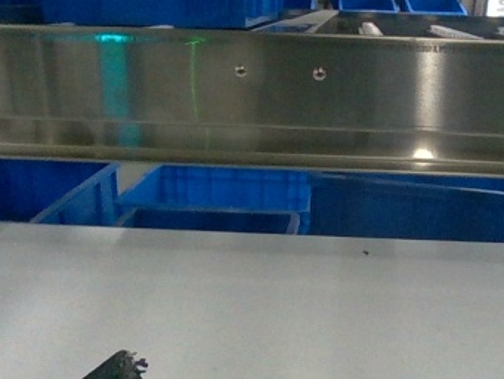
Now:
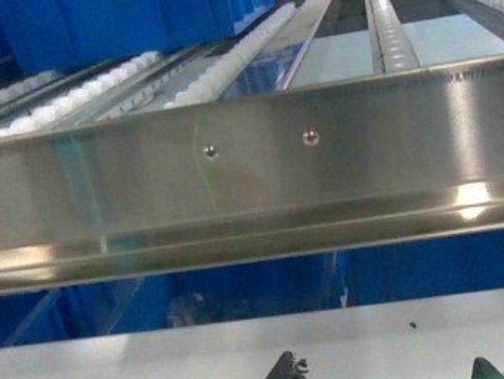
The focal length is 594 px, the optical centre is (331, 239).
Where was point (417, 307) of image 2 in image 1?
[371, 241]
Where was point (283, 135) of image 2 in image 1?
[299, 67]
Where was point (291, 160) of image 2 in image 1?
[301, 89]
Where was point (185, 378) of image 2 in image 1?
[173, 262]
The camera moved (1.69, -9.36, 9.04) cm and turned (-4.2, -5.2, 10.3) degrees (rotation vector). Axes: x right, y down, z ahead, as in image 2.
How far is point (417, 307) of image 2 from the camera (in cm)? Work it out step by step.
Match in image 1: (371, 241)
Lens distortion: small
Corrected for the turn = (371, 241) rotated by (4.2, 5.2, -10.3) degrees = (421, 185)
Disparity in y = 185 - 307 = -122 px
Pixels from centre = 185 - 239 = -54 px
Depth = (focal length * move down - pixels from centre * move ahead) / disparity = (594 * (-9.36) - (-54) * 9.04) / (-122) = (-5559.84 - (-488.16)) / (-122) = -5071.68 / (-122) = 41.6 cm
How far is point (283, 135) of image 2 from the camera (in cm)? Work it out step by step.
Match in image 1: (299, 67)
Lens distortion: small
Corrected for the turn = (299, 67) rotated by (4.2, 5.2, -10.3) degrees = (318, 23)
Disparity in y = 23 - 135 = -112 px
Pixels from centre = 23 - 239 = -216 px
Depth = (focal length * move down - pixels from centre * move ahead) / disparity = (594 * (-9.36) - (-216) * 9.04) / (-112) = (-5559.84 - (-1952.64)) / (-112) = -3607.2 / (-112) = 32.2 cm
